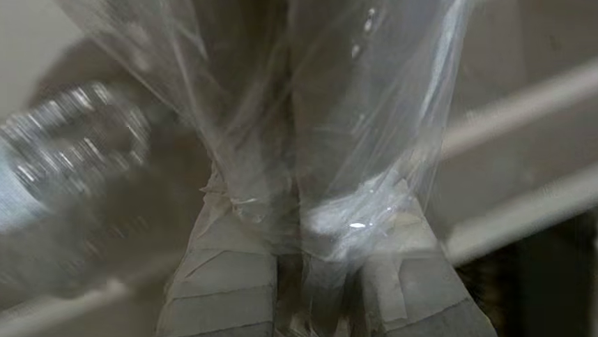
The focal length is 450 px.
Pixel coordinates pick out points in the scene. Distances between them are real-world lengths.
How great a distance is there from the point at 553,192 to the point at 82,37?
0.311 meters

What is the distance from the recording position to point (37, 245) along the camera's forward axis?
0.327 meters

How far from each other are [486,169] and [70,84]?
291 millimetres

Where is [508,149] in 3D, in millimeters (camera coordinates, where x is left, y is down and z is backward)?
(-109, -10, -243)

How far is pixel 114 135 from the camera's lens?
326 millimetres

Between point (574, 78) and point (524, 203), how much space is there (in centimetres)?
8.9

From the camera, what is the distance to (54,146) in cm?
31.8

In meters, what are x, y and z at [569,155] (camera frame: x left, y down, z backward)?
(-0.134, -0.006, -0.231)

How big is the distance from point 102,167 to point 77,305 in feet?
0.367

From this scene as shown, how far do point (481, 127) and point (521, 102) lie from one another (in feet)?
0.094

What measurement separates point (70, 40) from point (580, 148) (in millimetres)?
327

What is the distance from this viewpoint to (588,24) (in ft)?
0.970

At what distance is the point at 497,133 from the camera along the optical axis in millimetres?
250

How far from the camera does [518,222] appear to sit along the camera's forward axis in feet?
0.730

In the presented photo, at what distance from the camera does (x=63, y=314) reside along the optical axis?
247 mm

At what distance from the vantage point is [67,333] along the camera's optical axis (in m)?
0.237

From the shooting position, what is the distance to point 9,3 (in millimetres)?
290

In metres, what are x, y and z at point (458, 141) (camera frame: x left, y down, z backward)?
(-0.087, -0.015, -0.252)
